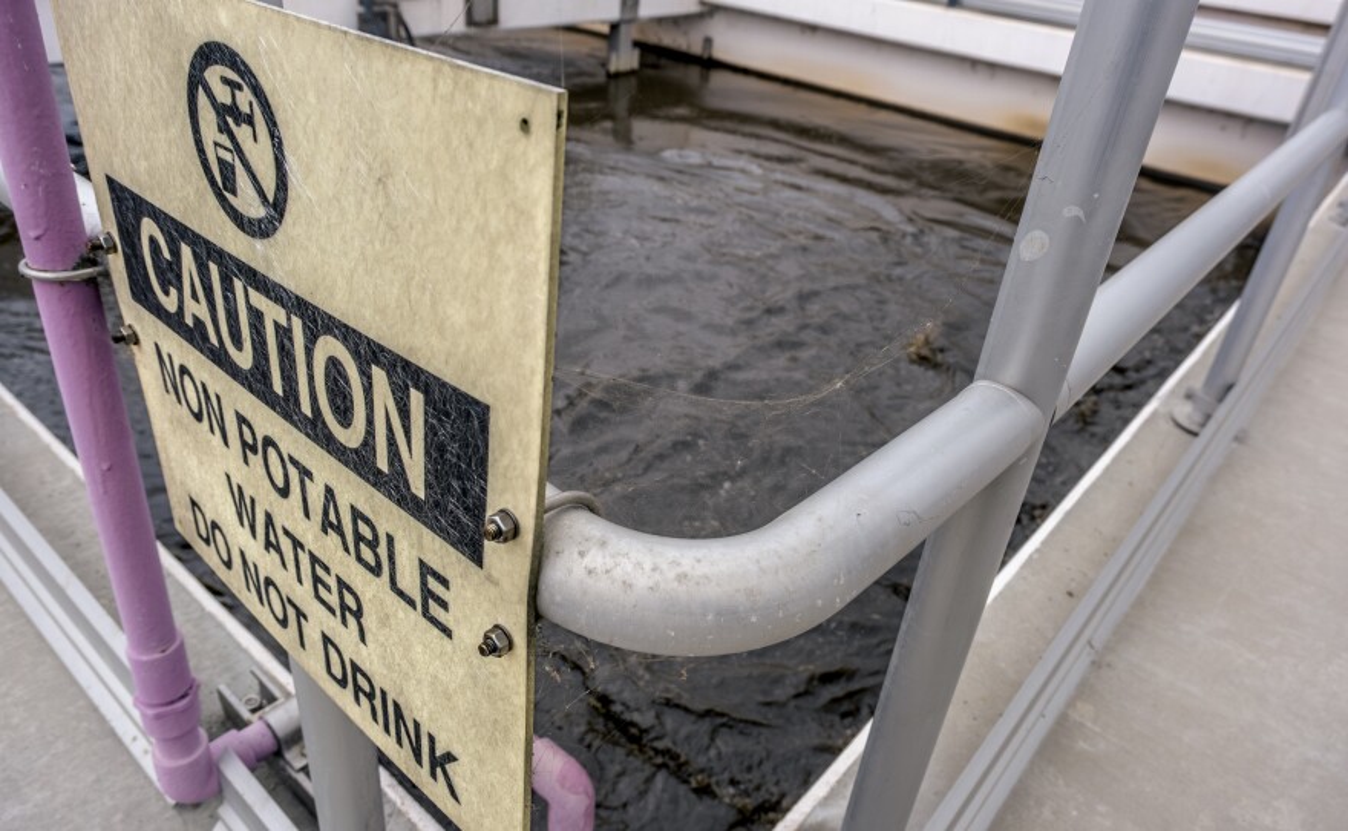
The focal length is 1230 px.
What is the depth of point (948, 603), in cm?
62.8
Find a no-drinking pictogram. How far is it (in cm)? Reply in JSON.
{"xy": [236, 140], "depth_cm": 49.3}
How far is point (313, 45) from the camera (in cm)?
43.6
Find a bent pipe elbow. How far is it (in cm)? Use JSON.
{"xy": [786, 548], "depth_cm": 44.5}
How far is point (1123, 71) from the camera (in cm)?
50.9
